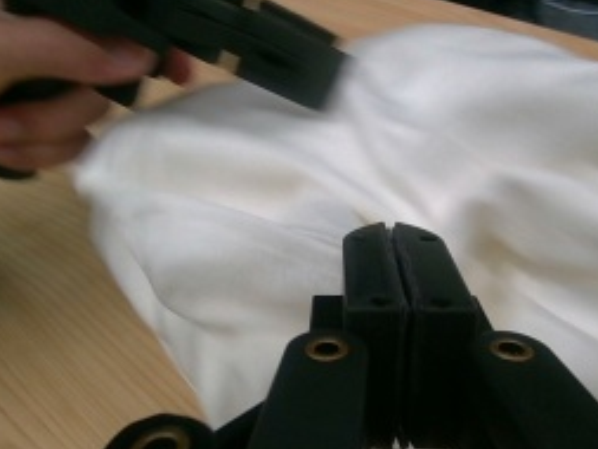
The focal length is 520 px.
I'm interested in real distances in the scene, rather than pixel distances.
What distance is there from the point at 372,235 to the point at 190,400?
0.16 metres

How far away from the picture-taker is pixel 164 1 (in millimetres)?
157

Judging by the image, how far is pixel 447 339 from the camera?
7.6 cm

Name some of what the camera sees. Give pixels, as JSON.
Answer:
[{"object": "cloth", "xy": [547, 140]}]

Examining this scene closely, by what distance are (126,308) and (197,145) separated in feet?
0.40

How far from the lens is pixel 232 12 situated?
168 millimetres

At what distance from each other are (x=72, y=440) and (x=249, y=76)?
0.17 m

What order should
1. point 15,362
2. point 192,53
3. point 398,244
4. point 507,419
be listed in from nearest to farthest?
1. point 507,419
2. point 398,244
3. point 192,53
4. point 15,362

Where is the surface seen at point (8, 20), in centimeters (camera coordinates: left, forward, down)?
(9.2, 17.2, -6.5)

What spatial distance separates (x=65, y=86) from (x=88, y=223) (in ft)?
0.45

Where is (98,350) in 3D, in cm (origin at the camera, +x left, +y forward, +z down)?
(9.6, 25.1, 6.1)

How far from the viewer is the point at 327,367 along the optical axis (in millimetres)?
68

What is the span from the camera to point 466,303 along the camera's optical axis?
77 mm

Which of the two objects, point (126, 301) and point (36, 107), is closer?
point (36, 107)

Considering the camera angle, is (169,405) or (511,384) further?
(169,405)

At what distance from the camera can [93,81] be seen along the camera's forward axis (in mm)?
183

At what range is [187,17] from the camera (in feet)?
0.53

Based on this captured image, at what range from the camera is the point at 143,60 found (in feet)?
0.58
